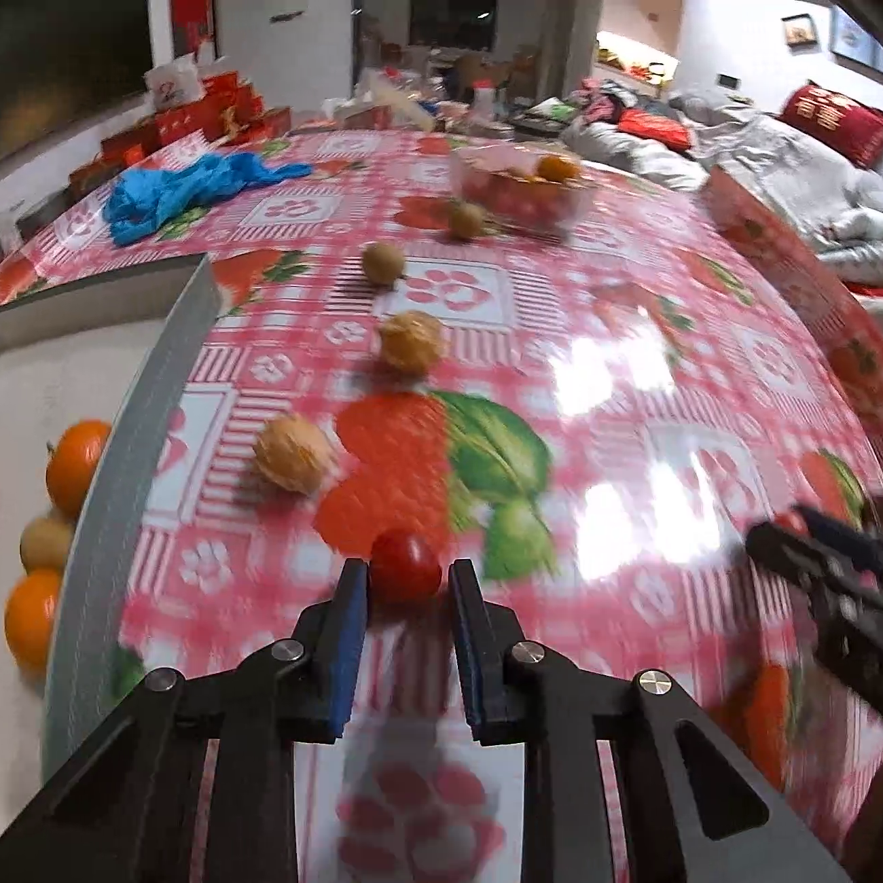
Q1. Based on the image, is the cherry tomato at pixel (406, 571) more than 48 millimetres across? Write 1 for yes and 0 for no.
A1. 0

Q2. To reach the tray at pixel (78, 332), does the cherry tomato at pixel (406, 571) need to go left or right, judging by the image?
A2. left

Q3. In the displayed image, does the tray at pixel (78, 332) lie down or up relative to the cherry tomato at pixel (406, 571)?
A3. up

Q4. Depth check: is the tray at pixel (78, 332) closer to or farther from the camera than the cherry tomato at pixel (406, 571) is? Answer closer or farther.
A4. farther

